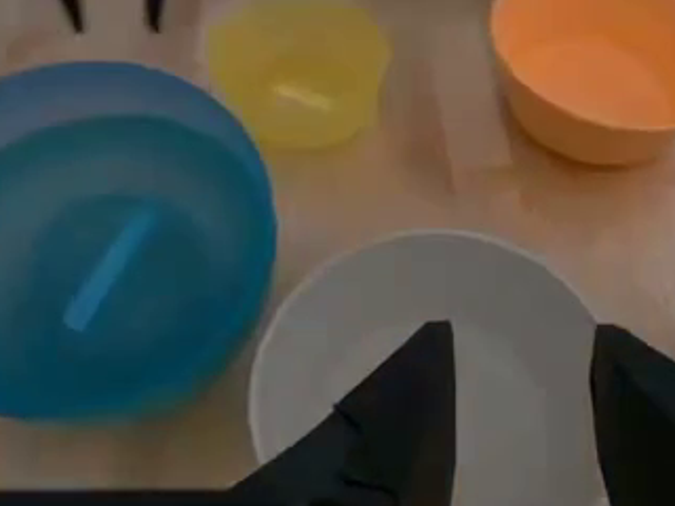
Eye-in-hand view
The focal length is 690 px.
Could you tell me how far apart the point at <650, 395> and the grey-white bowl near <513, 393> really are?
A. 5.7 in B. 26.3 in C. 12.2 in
C.
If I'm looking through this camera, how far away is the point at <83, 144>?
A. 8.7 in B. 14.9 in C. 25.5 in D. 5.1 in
B.
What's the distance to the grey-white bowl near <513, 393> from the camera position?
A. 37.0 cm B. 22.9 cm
A.
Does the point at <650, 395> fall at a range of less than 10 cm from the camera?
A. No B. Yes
B.
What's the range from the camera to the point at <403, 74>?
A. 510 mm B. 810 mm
A.
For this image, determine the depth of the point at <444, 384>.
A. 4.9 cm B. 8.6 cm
B.
